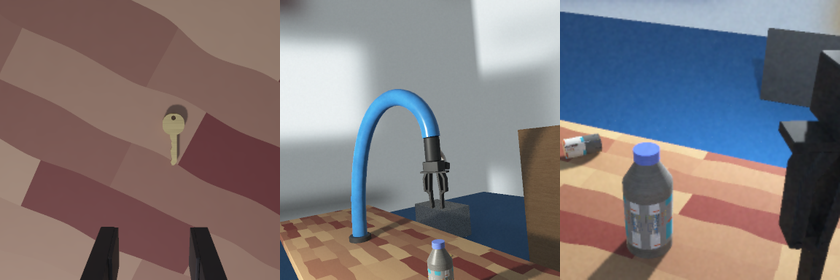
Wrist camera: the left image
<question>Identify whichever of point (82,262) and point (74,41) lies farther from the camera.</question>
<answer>point (82,262)</answer>
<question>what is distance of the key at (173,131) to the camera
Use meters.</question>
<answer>0.278</answer>
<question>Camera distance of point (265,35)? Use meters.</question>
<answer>0.257</answer>
